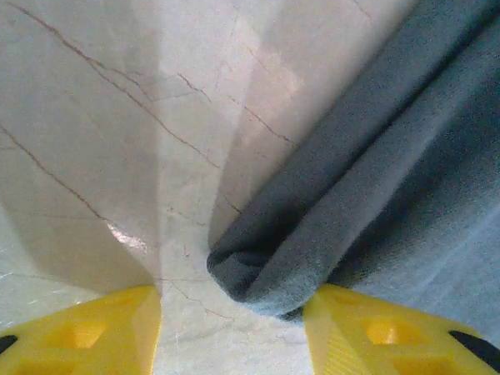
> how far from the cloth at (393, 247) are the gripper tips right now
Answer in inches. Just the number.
1.9
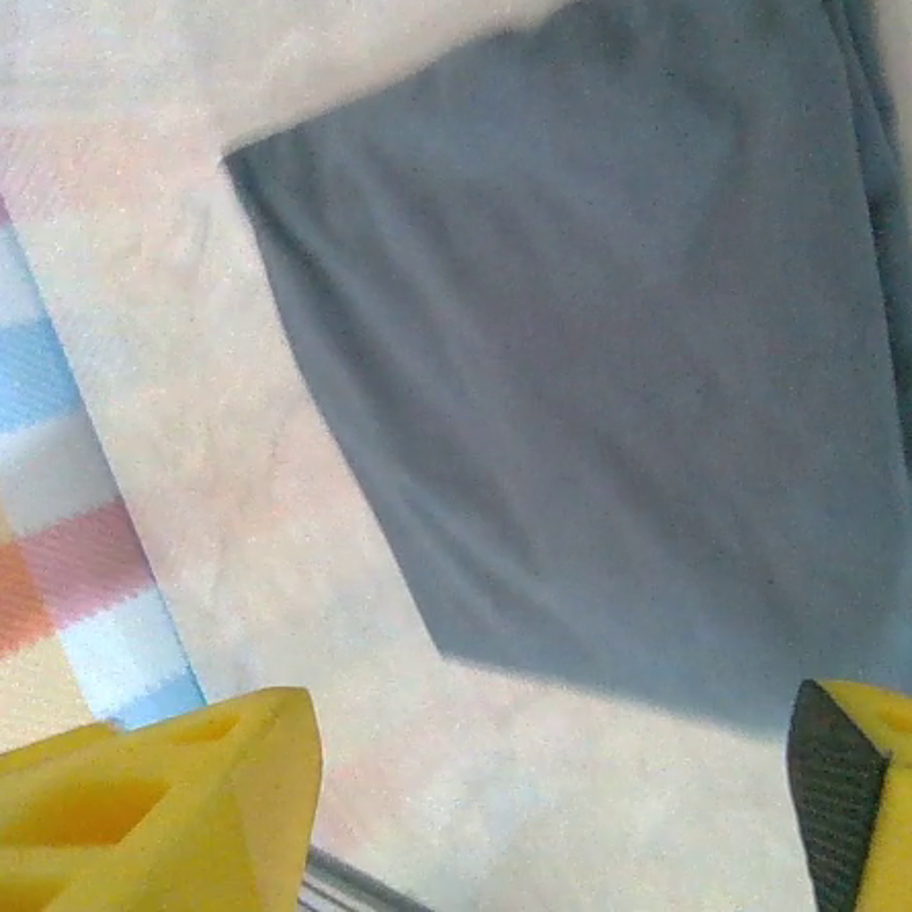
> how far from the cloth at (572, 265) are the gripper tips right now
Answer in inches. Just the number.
6.6
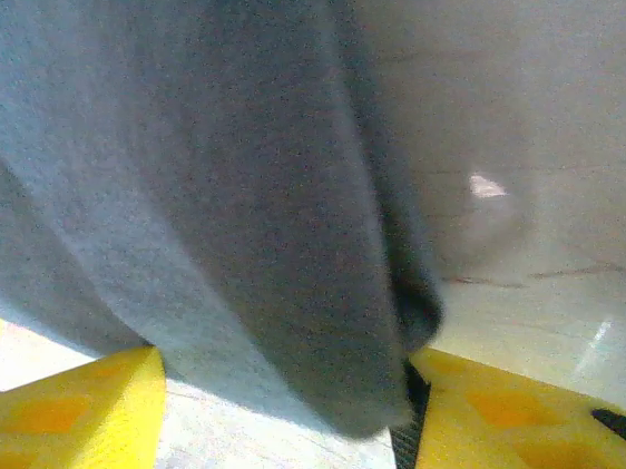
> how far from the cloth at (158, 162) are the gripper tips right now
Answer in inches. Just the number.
2.0
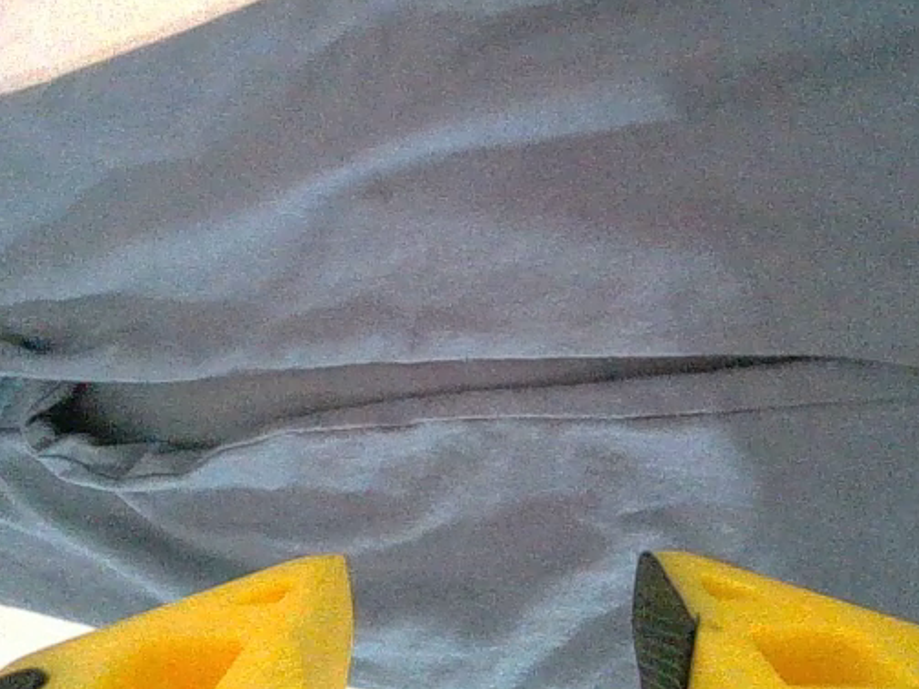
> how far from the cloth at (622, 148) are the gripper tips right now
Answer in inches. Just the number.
5.0
